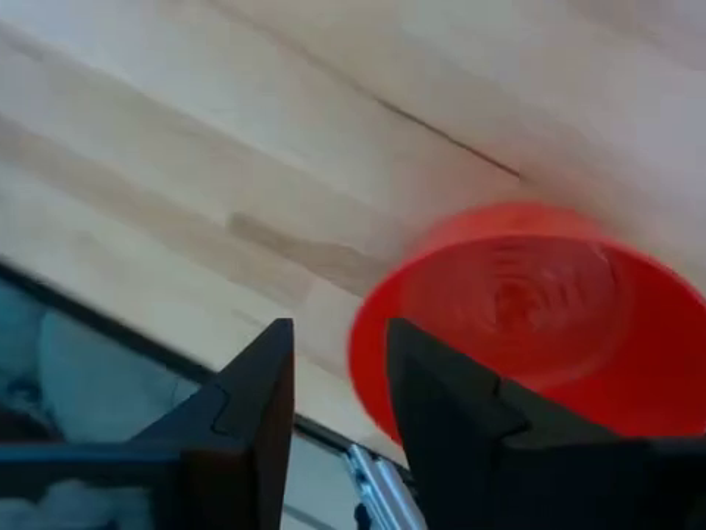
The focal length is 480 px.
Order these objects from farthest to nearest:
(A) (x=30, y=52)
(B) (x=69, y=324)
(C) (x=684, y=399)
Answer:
(B) (x=69, y=324), (A) (x=30, y=52), (C) (x=684, y=399)

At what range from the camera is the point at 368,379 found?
186mm

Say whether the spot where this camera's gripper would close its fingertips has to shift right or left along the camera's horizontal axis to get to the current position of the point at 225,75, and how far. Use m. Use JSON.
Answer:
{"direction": "left", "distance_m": 0.049}

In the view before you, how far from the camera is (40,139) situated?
0.705 feet

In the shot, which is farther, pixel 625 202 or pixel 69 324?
pixel 69 324

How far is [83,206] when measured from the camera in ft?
0.763

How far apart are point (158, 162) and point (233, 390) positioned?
6.65 inches

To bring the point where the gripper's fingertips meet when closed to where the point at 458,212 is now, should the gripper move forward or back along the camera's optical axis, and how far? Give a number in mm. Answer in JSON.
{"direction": "forward", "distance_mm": 83}

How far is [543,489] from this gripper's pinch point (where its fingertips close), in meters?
0.061

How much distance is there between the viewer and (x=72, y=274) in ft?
0.860

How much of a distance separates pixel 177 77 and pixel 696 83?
0.178m

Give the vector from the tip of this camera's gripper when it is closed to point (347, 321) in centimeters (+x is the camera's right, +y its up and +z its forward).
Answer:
(-0.2, -1.0, 12.7)

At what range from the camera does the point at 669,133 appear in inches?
6.43

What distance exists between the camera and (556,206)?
184 millimetres

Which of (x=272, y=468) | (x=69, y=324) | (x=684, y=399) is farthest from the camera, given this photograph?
(x=69, y=324)

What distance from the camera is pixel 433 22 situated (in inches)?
6.23

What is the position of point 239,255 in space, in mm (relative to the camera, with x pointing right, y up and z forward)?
(-56, 5, 228)

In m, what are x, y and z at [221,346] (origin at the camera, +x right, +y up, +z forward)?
(-0.075, -0.046, 0.267)

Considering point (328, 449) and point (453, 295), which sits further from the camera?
point (328, 449)

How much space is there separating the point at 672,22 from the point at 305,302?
171 mm

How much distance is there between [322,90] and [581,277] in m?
0.121

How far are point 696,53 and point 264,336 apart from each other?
15.2 centimetres

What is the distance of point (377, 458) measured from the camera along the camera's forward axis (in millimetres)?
287

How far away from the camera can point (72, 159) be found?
21.8cm

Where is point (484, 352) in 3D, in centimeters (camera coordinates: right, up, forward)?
(5.7, -3.8, 21.6)

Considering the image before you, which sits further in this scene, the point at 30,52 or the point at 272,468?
the point at 30,52

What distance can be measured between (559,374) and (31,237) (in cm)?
27.9
